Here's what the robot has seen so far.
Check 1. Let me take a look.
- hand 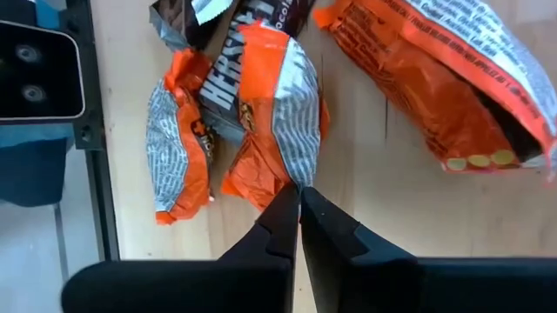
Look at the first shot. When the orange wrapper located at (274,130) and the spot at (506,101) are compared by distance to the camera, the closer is the spot at (506,101).
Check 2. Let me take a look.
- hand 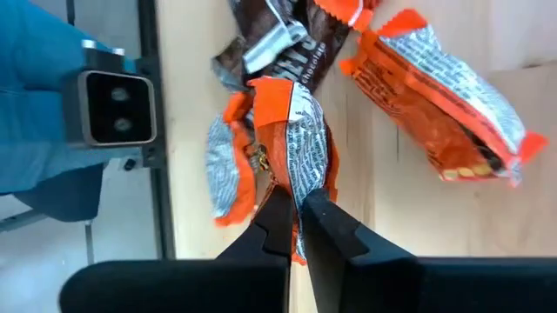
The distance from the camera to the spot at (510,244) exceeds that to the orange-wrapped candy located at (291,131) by 2.0 cm.
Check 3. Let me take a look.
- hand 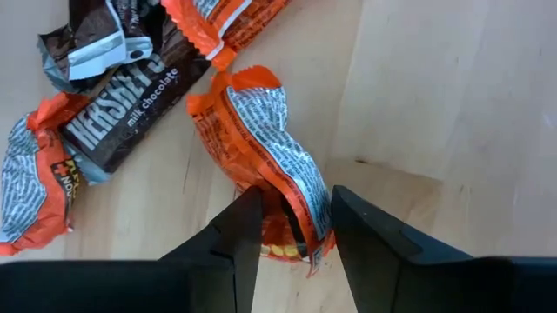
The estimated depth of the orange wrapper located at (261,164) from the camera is 9.5 cm.
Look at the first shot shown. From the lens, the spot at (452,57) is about 6.9 cm away.
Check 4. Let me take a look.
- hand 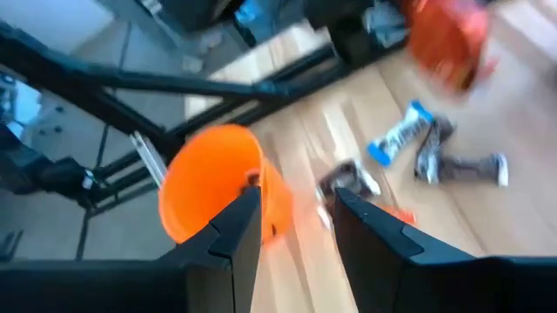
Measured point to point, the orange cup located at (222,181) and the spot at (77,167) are 36.7 cm apart.
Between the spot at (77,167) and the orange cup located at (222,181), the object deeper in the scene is the spot at (77,167).
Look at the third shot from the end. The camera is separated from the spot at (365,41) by 12.6 cm.
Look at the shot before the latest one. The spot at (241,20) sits 10.0 cm from the camera.
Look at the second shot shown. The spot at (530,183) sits 10.8 cm from the camera.
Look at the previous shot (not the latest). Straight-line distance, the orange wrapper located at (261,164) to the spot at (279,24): 5.6 cm.
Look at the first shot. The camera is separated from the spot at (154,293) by 3.6 cm.
